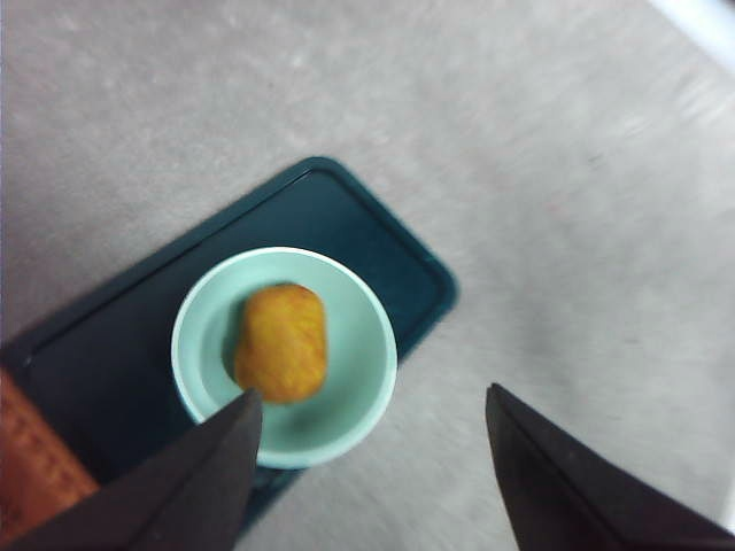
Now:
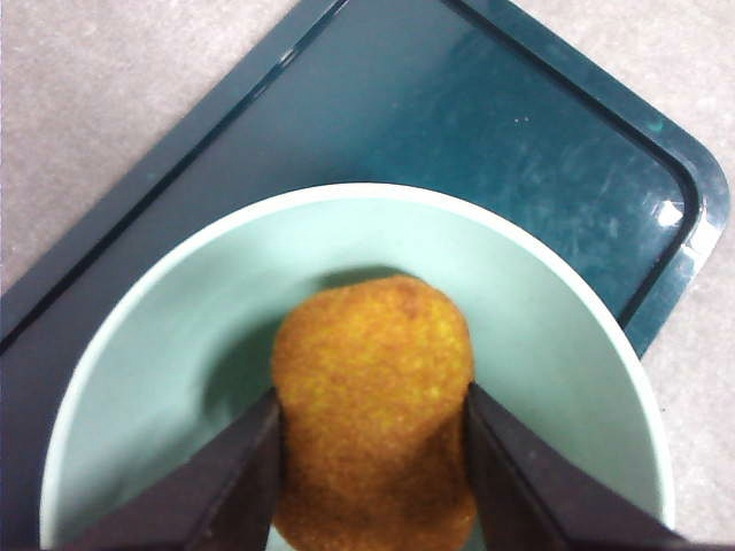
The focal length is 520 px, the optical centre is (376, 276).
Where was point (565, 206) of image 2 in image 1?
[386, 284]
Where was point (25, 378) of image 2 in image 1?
[120, 315]
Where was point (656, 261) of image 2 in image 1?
[422, 315]
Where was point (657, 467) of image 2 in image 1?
[388, 356]
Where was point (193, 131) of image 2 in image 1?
[219, 221]
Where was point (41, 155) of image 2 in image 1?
[142, 218]
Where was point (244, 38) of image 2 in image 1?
[249, 185]
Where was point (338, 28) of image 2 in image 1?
[293, 189]
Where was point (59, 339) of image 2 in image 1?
[139, 300]
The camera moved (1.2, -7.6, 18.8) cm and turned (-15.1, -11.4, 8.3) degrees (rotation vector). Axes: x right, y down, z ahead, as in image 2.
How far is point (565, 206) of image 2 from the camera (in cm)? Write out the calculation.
Match in image 1: (386, 284)
Lens distortion: small
Without the rotation = (386, 284) rotated by (15.1, 11.4, -8.3) degrees = (484, 133)
Parallax in x = 484 - 565 = -81 px
Pixels from centre = 484 - 376 = 108 px
Depth = (focal length * move right - pixels from centre * move ahead) / parallax = (520 * 1.2 - 108 * 18.8) / (-81) = (624 - 2030.4) / (-81) = -1406.4 / (-81) = 17.4 cm
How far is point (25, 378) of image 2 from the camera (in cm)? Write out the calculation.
Match in image 1: (120, 315)
Lens distortion: small
Without the rotation = (120, 315) rotated by (15.1, 11.4, -8.3) degrees = (235, 206)
Parallax in x = 235 - 25 = 210 px
Pixels from centre = 235 - 376 = -141 px
Depth = (focal length * move right - pixels from centre * move ahead) / parallax = (520 * 1.2 - (-141) * 18.8) / 210 = (624 - (-2650.8)) / 210 = 3274.8 / 210 = 15.6 cm
